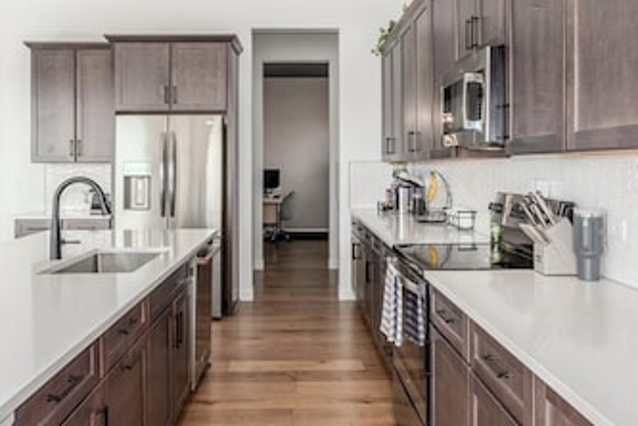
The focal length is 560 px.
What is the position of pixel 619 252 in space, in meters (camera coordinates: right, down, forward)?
(1.05, 0.13, 2.03)

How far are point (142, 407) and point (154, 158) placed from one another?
300 centimetres

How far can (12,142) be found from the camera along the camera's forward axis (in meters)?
5.41

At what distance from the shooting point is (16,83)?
536 cm

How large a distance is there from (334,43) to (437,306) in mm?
5731

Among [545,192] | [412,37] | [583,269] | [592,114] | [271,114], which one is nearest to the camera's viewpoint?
[592,114]

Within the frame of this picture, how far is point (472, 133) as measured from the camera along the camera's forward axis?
2.41 metres

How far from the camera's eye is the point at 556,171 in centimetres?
254

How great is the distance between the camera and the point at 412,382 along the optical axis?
2608 mm

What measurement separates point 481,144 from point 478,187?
153 centimetres

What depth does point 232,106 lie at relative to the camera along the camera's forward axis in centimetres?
498

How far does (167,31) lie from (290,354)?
3311 millimetres

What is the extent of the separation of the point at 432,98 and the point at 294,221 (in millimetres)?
7298

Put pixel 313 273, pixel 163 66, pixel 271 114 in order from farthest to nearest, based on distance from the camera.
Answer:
pixel 271 114 > pixel 313 273 > pixel 163 66

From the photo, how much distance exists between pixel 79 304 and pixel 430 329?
1317 mm

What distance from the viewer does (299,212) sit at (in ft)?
34.6

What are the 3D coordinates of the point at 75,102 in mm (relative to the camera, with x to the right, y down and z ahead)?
(-2291, -1045, 5140)

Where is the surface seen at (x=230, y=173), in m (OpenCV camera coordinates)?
(-0.80, -0.37, 5.01)

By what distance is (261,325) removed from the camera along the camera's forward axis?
477cm

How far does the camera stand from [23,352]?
1323 mm

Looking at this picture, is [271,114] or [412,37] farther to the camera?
[271,114]

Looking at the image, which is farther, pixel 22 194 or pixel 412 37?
pixel 22 194

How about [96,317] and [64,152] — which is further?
[64,152]
